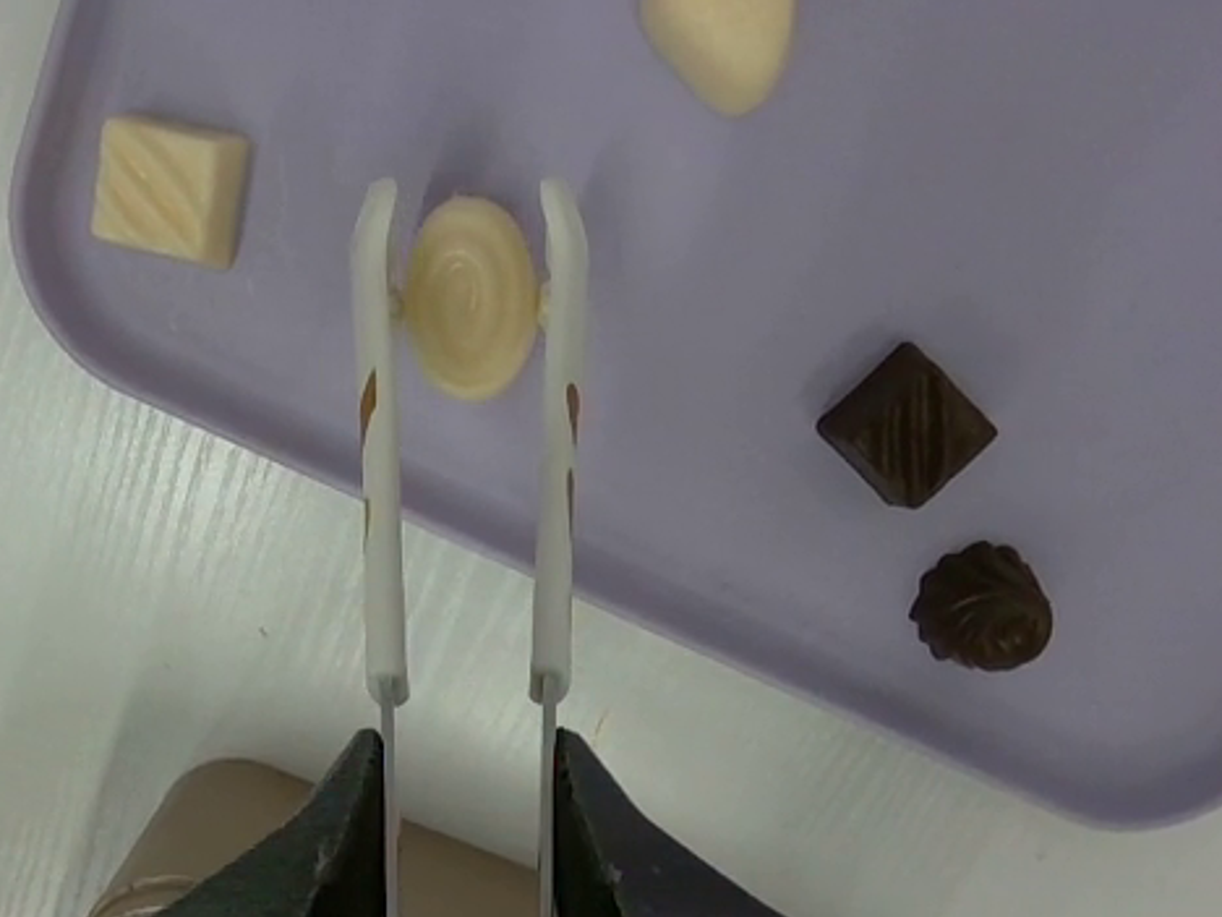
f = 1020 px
Planning a pinch grasp: is the tan cube narrower than the 16 mm finger gap?
1. Yes
2. No
=> 2.
How wide does the chocolate @ (907, 427) measure?
=> 25 mm
